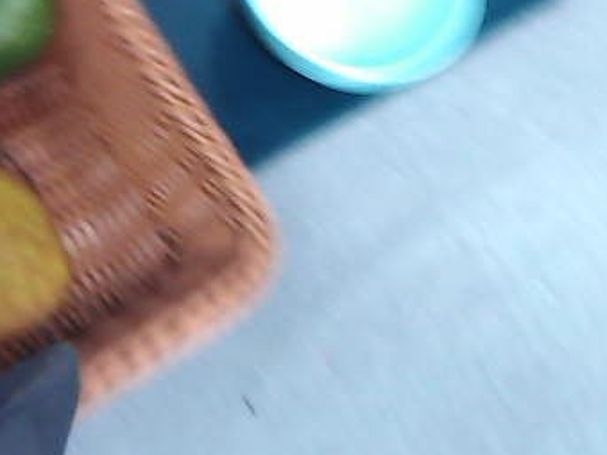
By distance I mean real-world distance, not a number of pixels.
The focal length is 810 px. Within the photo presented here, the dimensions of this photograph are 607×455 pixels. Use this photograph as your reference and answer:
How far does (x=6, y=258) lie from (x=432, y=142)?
22.6 centimetres

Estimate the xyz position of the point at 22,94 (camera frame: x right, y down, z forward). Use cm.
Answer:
(-13.2, -6.4, 39.7)

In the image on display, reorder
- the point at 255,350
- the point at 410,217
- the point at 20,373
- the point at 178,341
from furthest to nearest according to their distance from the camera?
the point at 410,217 → the point at 255,350 → the point at 178,341 → the point at 20,373

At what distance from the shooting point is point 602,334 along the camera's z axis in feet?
1.433

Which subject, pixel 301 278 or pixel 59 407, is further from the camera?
pixel 301 278

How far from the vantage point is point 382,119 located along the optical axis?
445 mm

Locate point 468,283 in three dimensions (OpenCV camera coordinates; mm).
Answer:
(87, 30, 428)

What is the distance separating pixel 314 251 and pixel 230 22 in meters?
0.133

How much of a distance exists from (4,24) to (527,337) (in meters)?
0.294

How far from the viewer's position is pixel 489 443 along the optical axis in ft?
1.343

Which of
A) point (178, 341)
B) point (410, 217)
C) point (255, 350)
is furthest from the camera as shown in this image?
point (410, 217)

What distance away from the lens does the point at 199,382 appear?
390 millimetres

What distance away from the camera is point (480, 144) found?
0.452 metres

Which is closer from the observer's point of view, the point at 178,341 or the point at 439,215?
the point at 178,341

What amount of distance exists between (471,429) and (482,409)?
0.011 metres

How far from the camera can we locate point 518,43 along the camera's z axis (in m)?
0.475

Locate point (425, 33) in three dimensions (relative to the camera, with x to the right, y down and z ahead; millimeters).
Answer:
(65, -104, 423)

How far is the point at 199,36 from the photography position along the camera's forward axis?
0.432 meters

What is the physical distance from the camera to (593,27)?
0.489 m

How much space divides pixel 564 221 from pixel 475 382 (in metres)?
0.107

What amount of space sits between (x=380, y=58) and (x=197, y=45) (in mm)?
97

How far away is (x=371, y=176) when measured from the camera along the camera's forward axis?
1.425ft
